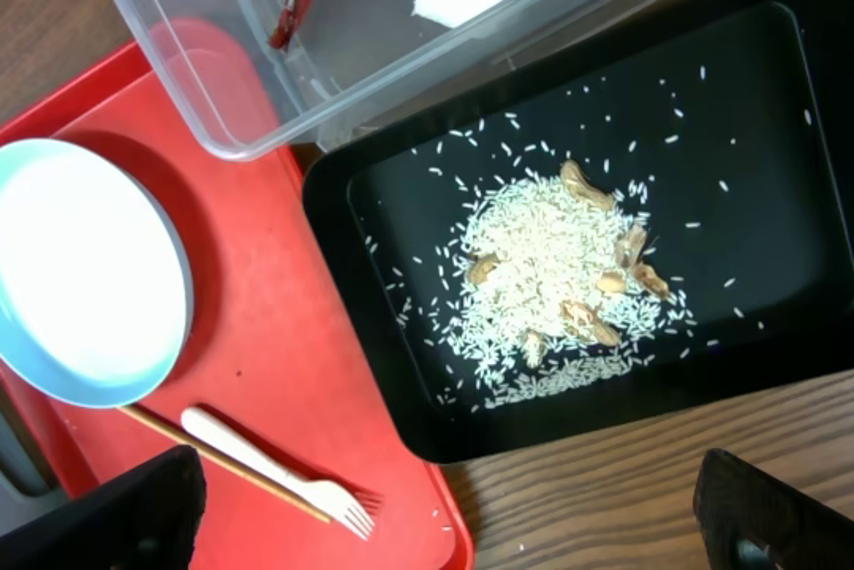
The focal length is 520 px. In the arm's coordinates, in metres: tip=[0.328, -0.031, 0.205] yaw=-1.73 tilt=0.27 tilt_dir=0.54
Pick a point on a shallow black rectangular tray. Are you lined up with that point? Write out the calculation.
Shallow black rectangular tray: at (810, 231)
Spot straight below the gripper: (513, 265)
Gap right in the picture ≈ 0.151 m
Gap up in the picture ≈ 0.024 m
Picture right, in the arm's axes = (cos(yaw), sin(yaw)) = (cos(-1.73), sin(-1.73)) = (-0.159, -0.987)
Picture up, in the arm's axes = (-sin(yaw), cos(yaw)) = (0.987, -0.159)
Move = gap right · picture right + gap up · picture up = 0.151 · (-0.159, -0.987) + 0.024 · (0.987, -0.159) = (0.000, -0.153) m
New position = tip + move = (0.328, -0.031) + (0.000, -0.153) = (0.328, -0.184) m
Length of the move = √(0.000² + (-0.153)²) = 0.153 m
Lined up (within 0.02 m)? 0.153 ≥ 0.02, so no
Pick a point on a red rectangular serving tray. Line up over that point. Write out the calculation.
Red rectangular serving tray: at (272, 369)
Spot straight below the gripper: (513, 265)
Gap right in the picture ≈ -0.160 m
Gap up in the picture ≈ -0.079 m
Picture right, in the arm's axes = (cos(yaw), sin(yaw)) = (cos(-1.73), sin(-1.73)) = (-0.159, -0.987)
Picture up, in the arm's axes = (-sin(yaw), cos(yaw)) = (0.987, -0.159)
Move = gap right · picture right + gap up · picture up = -0.160 · (-0.159, -0.987) + (-0.079) · (0.987, -0.159) = (-0.053, 0.170) m
New position = tip + move = (0.328, -0.031) + (-0.053, 0.170) = (0.275, 0.139) m
Length of the move = √((-0.053)² + 0.170²) = 0.178 m
Lined up before moving (within 0.02 m)? 0.178 ≥ 0.02, so no
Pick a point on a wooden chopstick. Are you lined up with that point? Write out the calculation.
Wooden chopstick: at (132, 410)
Spot straight below the gripper: (513, 265)
Gap right in the picture ≈ -0.275 m
Gap up in the picture ≈ -0.121 m
Picture right, in the arm's axes = (cos(yaw), sin(yaw)) = (cos(-1.73), sin(-1.73)) = (-0.159, -0.987)
Picture up, in the arm's axes = (-sin(yaw), cos(yaw)) = (0.987, -0.159)
Move = gap right · picture right + gap up · picture up = -0.275 · (-0.159, -0.987) + (-0.121) · (0.987, -0.159) = (-0.076, 0.291) m
New position = tip + move = (0.328, -0.031) + (-0.076, 0.291) = (0.252, 0.260) m
Length of the move = √((-0.076)² + 0.291²) = 0.301 m
Lined up (within 0.02 m)? 0.301 ≥ 0.02, so no
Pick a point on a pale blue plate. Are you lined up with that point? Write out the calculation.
Pale blue plate: at (71, 269)
Spot straight below the gripper: (513, 265)
Gap right in the picture ≈ -0.309 m
Gap up in the picture ≈ -0.017 m
Picture right, in the arm's axes = (cos(yaw), sin(yaw)) = (cos(-1.73), sin(-1.73)) = (-0.159, -0.987)
Picture up, in the arm's axes = (-sin(yaw), cos(yaw)) = (0.987, -0.159)
Move = gap right · picture right + gap up · picture up = -0.309 · (-0.159, -0.987) + (-0.017) · (0.987, -0.159) = (0.032, 0.308) m
New position = tip + move = (0.328, -0.031) + (0.032, 0.308) = (0.360, 0.277) m
Length of the move = √(0.032² + 0.308²) = 0.310 m
Lined up (within 0.02 m)? 0.310 ≥ 0.02, so no
